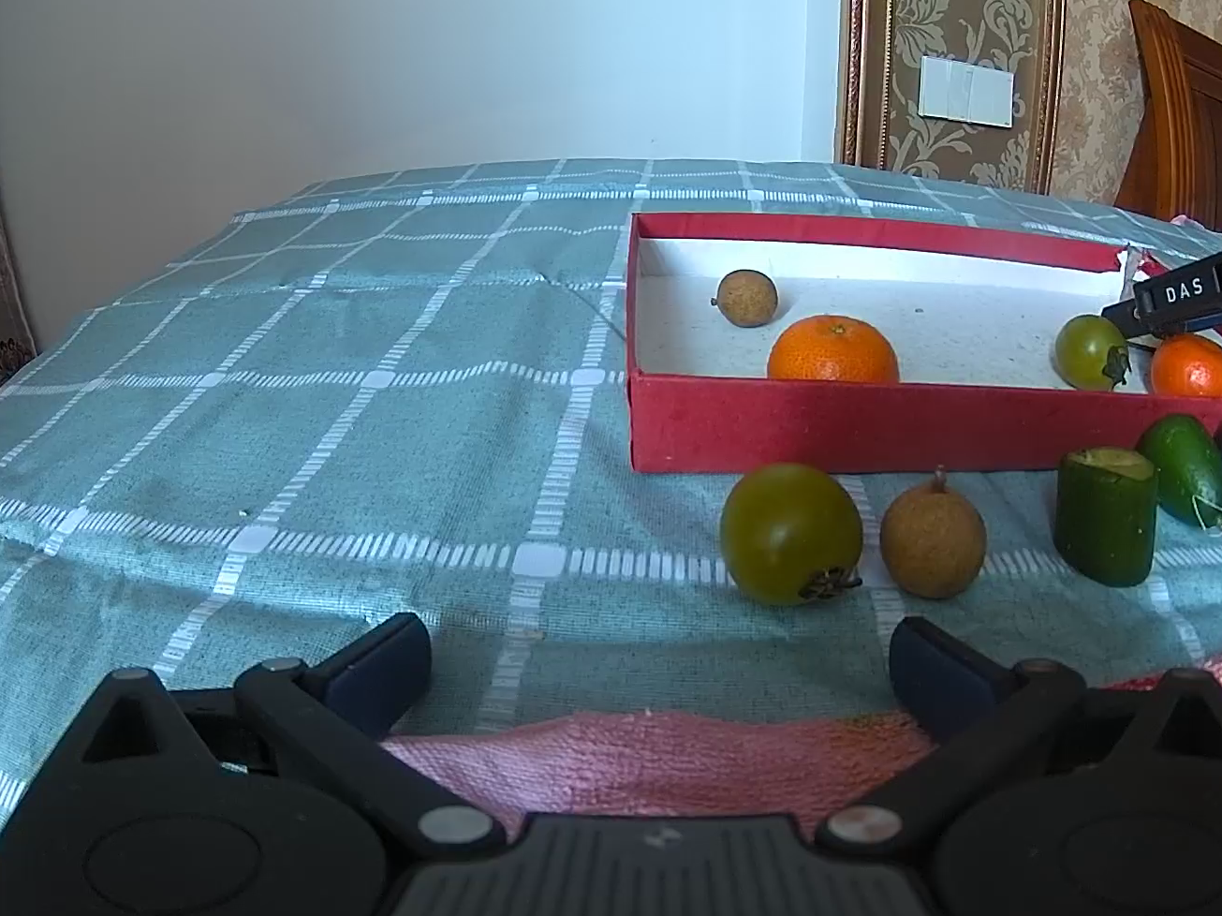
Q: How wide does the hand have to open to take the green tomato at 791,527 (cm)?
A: 3.3
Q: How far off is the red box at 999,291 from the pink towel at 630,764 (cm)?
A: 34.9
